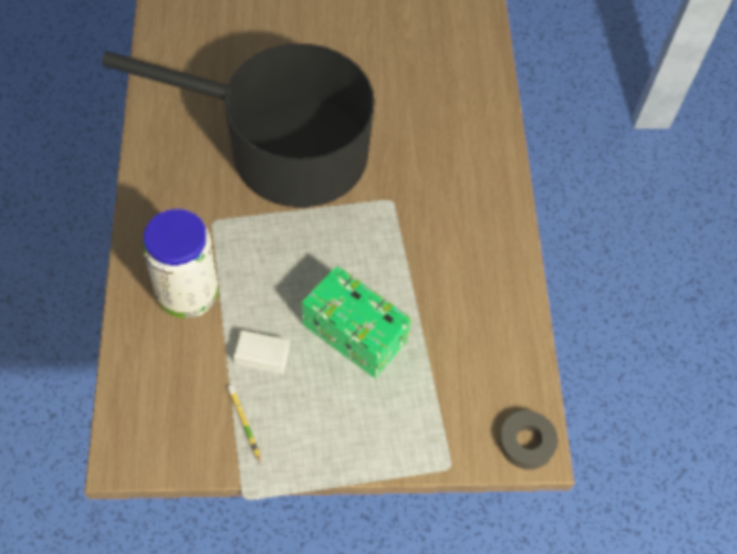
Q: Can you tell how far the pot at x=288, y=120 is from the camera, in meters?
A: 1.49 m
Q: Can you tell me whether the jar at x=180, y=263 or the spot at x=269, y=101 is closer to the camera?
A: the jar at x=180, y=263
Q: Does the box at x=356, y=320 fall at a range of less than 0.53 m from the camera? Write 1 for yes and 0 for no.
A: 0
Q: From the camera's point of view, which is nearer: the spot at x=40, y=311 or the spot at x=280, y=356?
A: the spot at x=280, y=356
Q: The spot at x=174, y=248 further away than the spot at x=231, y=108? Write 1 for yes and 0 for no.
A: 0
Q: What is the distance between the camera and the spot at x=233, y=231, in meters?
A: 1.39 m
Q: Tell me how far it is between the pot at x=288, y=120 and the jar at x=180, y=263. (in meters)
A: 0.37 m
